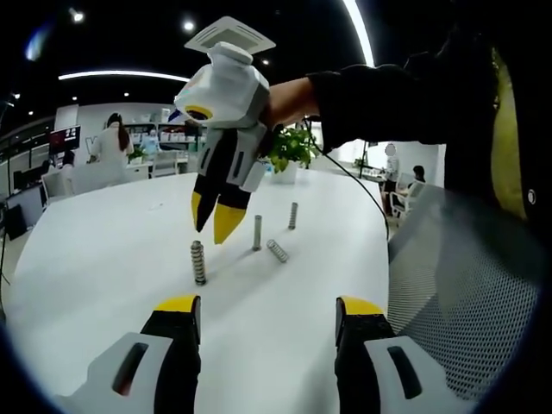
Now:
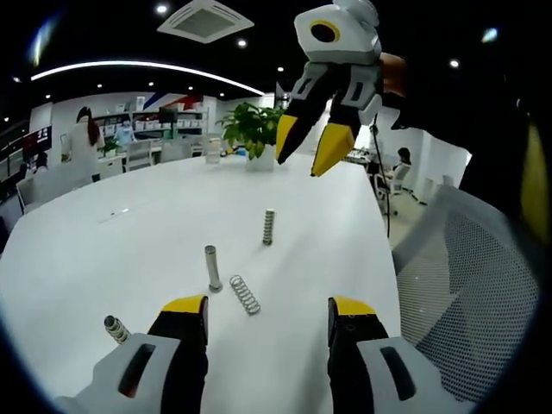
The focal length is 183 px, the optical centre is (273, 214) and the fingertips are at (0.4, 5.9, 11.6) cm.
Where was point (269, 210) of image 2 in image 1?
[294, 202]
